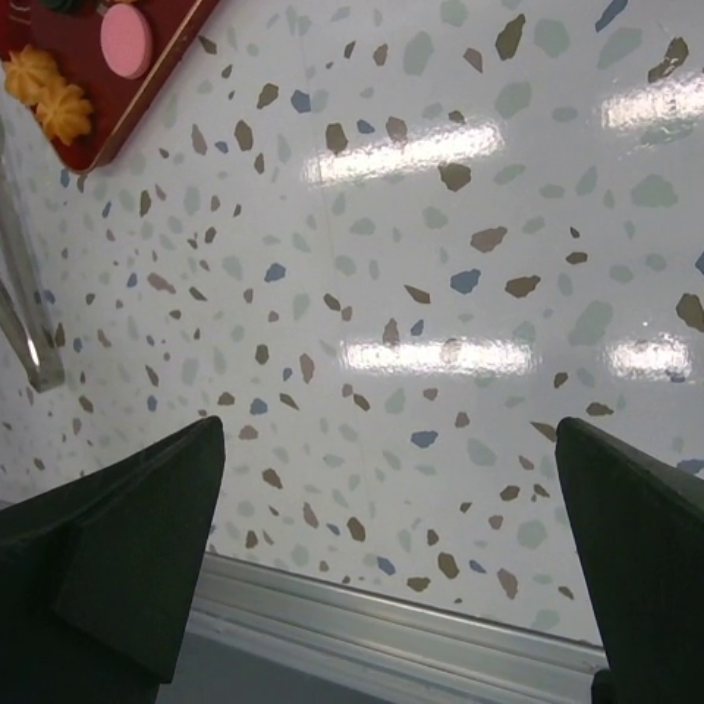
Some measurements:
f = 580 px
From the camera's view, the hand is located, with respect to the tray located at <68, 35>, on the right.
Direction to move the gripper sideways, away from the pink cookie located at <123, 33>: right.
